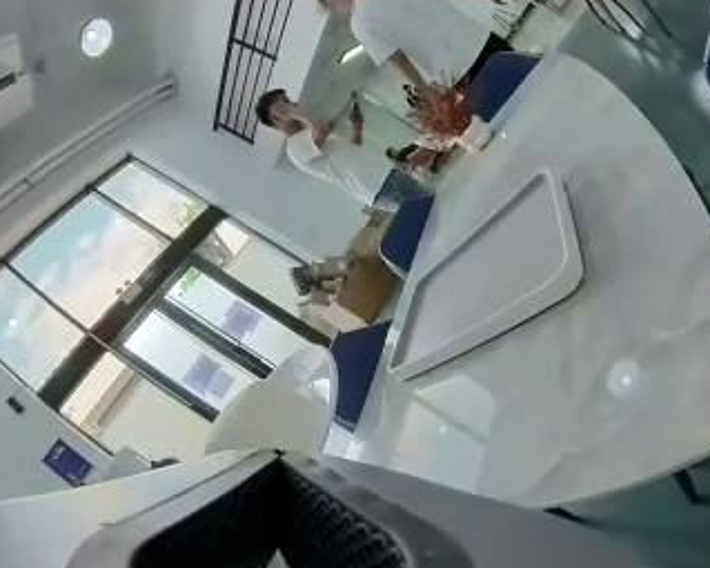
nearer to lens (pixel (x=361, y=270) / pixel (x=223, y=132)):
pixel (x=361, y=270)
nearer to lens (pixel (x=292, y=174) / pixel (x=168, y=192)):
pixel (x=168, y=192)
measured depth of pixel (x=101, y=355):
2.96 m
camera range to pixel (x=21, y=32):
2.09 m
